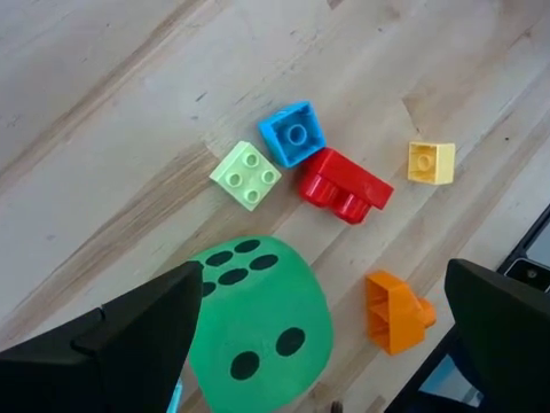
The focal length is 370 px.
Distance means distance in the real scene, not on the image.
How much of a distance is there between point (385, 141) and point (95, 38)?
210 millimetres

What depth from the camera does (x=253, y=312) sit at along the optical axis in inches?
7.51

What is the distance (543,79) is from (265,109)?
30.0 centimetres

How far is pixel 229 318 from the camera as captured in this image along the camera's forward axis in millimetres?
187

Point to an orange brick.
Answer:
(395, 311)

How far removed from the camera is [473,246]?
36.5 centimetres

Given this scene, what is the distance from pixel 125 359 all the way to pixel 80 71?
0.187m

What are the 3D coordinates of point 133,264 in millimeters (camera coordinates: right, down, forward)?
(-89, 36, 237)

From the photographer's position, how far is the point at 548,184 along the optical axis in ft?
1.291

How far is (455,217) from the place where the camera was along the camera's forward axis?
0.345 metres

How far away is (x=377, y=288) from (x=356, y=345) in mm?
60

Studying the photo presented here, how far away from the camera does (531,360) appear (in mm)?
71

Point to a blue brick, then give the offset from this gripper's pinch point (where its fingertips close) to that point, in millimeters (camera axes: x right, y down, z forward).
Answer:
(292, 133), offset (-4, -68, 137)

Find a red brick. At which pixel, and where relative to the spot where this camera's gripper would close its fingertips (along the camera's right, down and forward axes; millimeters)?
(345, 186), offset (33, -34, 143)

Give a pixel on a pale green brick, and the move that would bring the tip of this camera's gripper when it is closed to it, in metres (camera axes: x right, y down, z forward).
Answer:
(246, 173), offset (-0.033, -0.040, 0.126)

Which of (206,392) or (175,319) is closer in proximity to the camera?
(175,319)

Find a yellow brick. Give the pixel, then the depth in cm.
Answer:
(431, 162), 28.9 cm

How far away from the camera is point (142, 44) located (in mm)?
214

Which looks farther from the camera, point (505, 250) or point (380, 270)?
point (505, 250)

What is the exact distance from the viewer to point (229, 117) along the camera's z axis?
242mm

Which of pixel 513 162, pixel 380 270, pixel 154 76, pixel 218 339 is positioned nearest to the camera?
pixel 218 339

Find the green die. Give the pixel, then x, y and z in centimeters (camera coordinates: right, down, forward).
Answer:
(256,321), at (-1.0, 5.9, 19.1)

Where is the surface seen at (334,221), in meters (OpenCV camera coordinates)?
(0.047, 0.012, 0.291)
